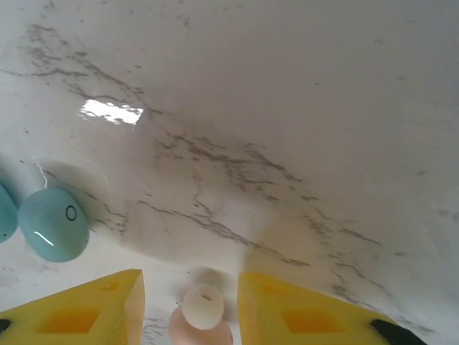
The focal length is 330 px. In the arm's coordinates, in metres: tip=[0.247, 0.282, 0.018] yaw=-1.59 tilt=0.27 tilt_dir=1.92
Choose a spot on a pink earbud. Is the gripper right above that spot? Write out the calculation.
Pink earbud: pixel (200, 333)
Where the gripper would land: (198, 268)
Error right in the picture ≈ 0.002 m
Error up in the picture ≈ -0.019 m
Picture right, in the arm's axes = (cos(yaw), sin(yaw)) = (cos(-1.59), sin(-1.59)) = (-0.019, -1.000)
Picture up, in the arm's axes = (-sin(yaw), cos(yaw)) = (1.000, -0.019)
Move = error right · picture right + error up · picture up = 0.002 · (-0.019, -1.000) + (-0.019) · (1.000, -0.019) = (-0.019, -0.002) m
Goal = tip + move = (0.247, 0.282) + (-0.019, -0.002) = (0.228, 0.280) m
Length of the move = √((-0.019)² + (-0.002)²) = 0.019 m
Lined up (within 0.02 m)? 0.019 < 0.02, so yes
